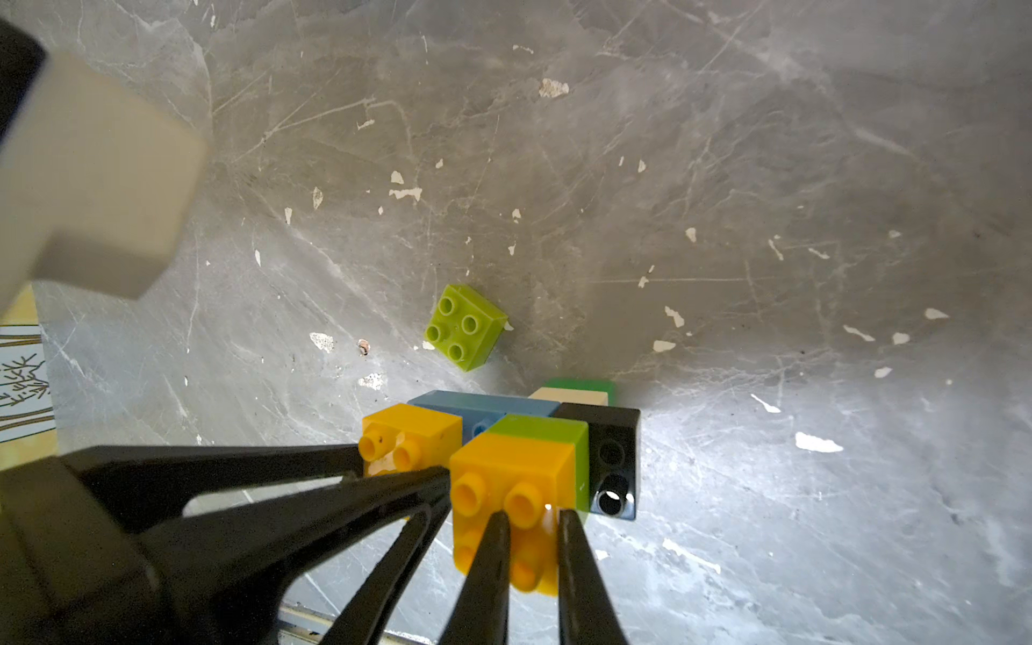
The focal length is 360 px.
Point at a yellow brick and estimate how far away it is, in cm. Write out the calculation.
Location: (410, 437)
Endpoints: (359, 442), (461, 431)
Span in pixels = sqrt((461 - 359)**2 + (442 - 431)**2) = 103 px
Real span ~ 3.9 cm
Depth = focal length * real span / span in pixels = 360 * 3.9 / 103 = 13.6 cm
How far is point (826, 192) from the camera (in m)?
0.138
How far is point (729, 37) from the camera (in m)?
0.144
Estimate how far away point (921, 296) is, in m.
0.132
